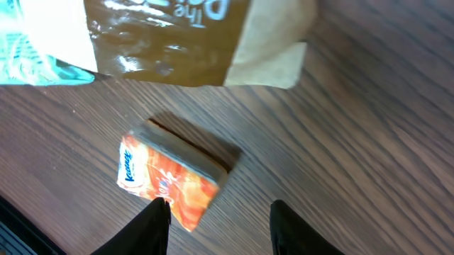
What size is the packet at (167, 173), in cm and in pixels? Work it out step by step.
Actual size ≈ 7.3 cm
Opposite edges: (120, 143), (210, 201)
Apparent size = √((210 − 120)² + (201 − 143)²) = 107 px
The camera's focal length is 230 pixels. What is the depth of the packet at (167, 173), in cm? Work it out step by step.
Depth = focal length × actual size ÷ apparent size = 230 × 7.3 ÷ 107 = 15.7 cm
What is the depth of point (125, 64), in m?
0.115
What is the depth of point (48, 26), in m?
0.113
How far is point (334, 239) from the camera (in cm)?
16.0
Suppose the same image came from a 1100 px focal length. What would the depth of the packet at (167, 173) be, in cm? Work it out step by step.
Depth = focal length × actual size ÷ apparent size = 1100 × 7.3 ÷ 107 = 75.0 cm
